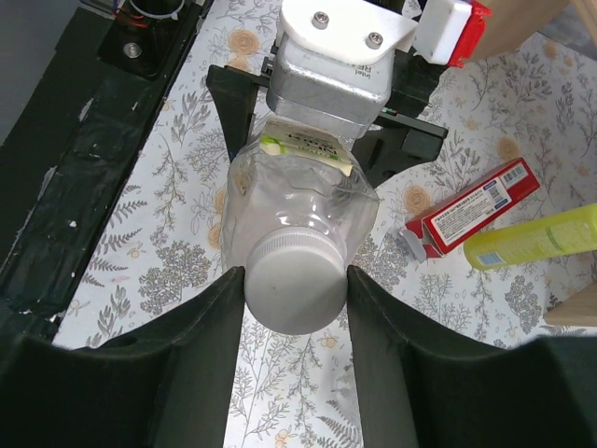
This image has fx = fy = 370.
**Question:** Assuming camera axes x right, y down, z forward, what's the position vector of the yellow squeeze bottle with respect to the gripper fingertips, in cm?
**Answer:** 25.7, -1.5, 19.3

